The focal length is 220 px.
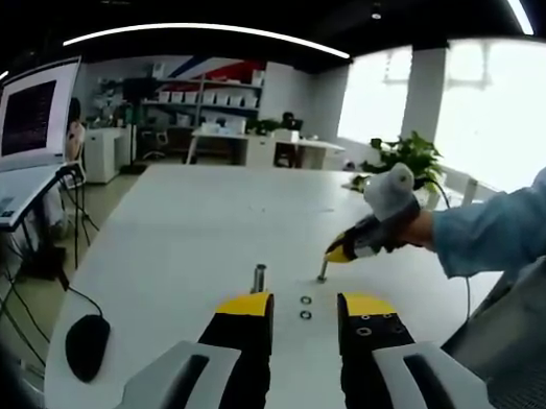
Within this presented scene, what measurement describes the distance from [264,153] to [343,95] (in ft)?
8.04

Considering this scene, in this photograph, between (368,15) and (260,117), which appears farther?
(260,117)

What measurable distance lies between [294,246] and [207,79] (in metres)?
5.63

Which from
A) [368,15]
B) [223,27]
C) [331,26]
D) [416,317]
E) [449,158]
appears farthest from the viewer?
[223,27]

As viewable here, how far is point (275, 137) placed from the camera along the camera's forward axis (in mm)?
3389

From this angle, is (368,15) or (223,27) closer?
(368,15)

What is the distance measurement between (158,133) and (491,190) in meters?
6.00

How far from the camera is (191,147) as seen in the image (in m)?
3.18

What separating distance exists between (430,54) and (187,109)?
5227 millimetres

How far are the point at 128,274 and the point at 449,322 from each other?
0.62 metres

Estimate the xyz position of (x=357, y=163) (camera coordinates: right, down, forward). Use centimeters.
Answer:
(153.0, -75.1, 376.2)

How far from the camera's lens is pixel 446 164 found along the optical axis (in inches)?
80.31

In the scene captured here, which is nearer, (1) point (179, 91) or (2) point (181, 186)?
(2) point (181, 186)

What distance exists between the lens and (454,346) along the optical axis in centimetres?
21.8

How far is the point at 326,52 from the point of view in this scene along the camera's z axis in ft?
14.26

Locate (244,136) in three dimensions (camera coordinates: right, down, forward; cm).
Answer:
(-43.3, -100.2, 314.7)

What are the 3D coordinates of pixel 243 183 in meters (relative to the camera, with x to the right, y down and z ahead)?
(-0.127, -0.092, 0.950)

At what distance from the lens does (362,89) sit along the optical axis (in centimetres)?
359.3

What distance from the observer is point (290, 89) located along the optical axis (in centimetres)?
534.9

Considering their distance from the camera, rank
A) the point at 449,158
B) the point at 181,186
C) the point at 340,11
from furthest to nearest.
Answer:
the point at 340,11
the point at 449,158
the point at 181,186

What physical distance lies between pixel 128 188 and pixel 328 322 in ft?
11.01

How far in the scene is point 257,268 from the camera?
13.03 inches

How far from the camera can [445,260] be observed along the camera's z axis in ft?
0.74
